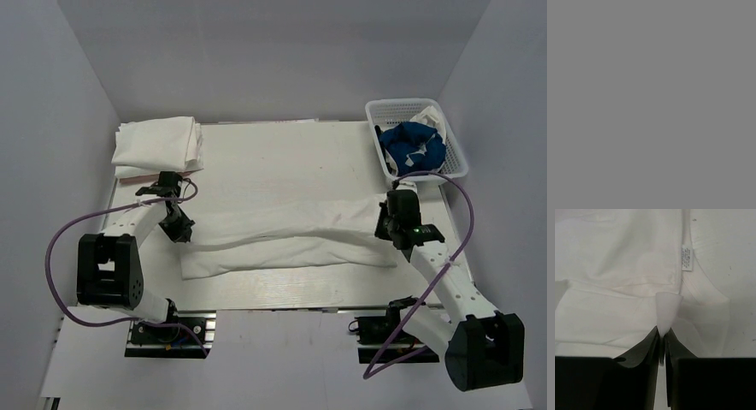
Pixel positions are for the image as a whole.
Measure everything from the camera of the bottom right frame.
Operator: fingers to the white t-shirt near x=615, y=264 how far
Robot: 117 mm
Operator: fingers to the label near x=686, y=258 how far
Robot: 106 mm
